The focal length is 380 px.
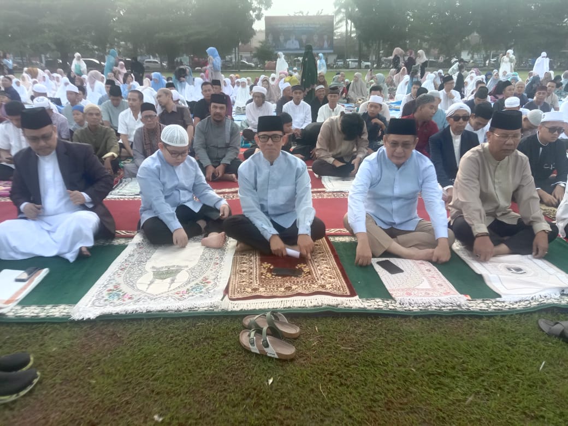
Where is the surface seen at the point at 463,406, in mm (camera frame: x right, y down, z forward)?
(733, 789, 1566)

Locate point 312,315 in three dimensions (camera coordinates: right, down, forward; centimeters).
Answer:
(16, 57, 212)

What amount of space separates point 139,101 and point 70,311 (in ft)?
13.2

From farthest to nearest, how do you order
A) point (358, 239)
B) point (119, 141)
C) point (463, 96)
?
point (463, 96) > point (119, 141) > point (358, 239)

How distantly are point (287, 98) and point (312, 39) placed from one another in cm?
2921

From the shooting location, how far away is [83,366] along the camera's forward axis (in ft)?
5.76

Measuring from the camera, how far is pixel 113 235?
3.08 m

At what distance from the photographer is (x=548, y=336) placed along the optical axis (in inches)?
77.3

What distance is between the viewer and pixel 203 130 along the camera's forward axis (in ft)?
16.2

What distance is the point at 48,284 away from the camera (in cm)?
240

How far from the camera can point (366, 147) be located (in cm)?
502

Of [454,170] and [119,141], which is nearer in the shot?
[454,170]

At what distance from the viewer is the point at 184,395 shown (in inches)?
63.4

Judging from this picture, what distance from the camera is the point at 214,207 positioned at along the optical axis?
10.6 ft

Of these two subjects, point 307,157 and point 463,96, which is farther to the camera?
point 463,96

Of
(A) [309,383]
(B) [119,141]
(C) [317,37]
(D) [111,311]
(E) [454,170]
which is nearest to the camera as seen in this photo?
(A) [309,383]

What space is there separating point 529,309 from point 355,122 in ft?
10.3

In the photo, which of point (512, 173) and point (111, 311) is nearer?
point (111, 311)

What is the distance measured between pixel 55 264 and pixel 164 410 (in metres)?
1.64

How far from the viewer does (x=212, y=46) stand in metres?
32.1

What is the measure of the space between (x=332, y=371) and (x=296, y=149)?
4570 millimetres

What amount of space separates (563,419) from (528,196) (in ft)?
5.68

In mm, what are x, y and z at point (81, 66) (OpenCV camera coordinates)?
(-6870, -4978, 13008)
